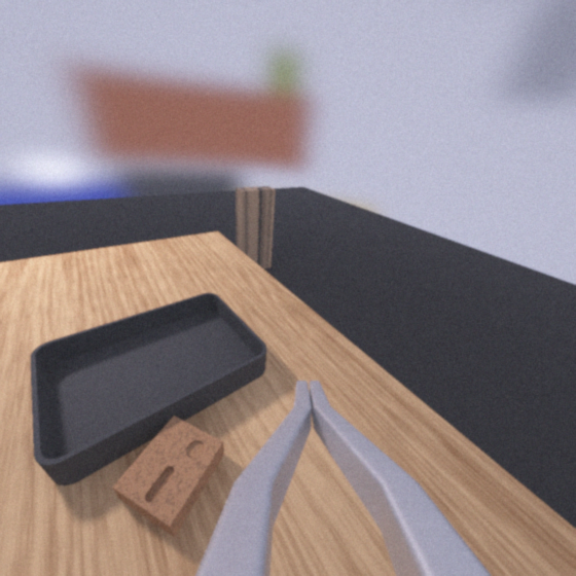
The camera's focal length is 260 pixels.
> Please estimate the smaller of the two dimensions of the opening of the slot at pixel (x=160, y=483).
1.3 cm.
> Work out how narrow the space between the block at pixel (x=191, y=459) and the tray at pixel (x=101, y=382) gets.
0.5 cm.
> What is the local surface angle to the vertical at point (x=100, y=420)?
90°.
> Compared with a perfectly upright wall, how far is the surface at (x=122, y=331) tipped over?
0°.
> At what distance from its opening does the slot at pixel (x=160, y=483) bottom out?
0.7 cm.
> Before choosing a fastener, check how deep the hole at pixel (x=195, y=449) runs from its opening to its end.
0.5 cm.
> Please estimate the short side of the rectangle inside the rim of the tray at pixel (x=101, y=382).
21.7 cm.
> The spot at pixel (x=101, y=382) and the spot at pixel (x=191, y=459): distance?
22.5 cm.
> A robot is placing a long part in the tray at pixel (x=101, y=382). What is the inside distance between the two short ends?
30.4 cm.
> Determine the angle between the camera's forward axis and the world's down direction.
58°.
